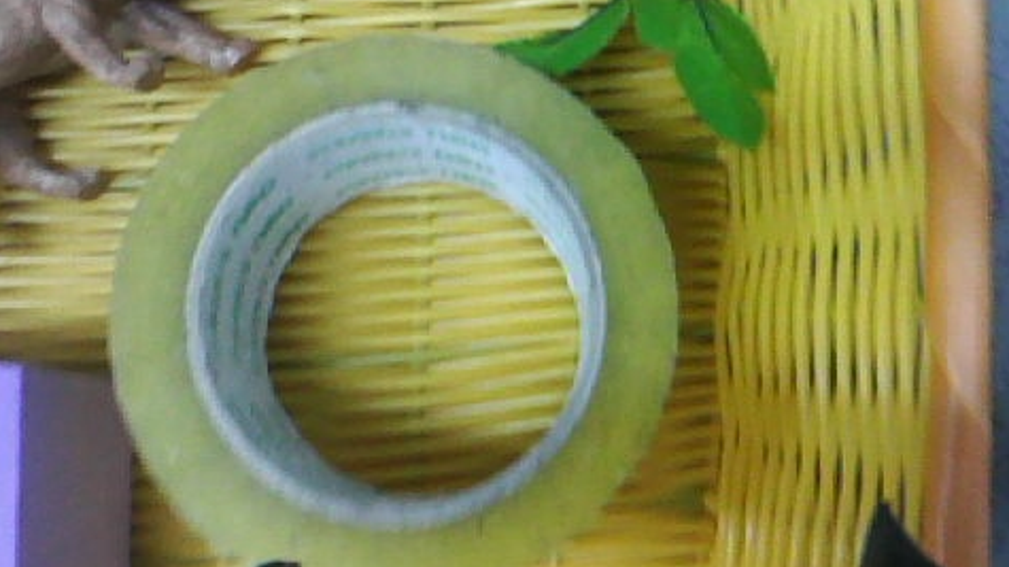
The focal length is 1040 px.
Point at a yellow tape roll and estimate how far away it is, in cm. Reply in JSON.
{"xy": [326, 126], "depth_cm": 21.6}
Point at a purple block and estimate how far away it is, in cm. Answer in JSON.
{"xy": [9, 453], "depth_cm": 19.6}
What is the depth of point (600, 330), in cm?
21.1
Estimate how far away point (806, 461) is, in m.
0.217
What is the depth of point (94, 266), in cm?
26.1
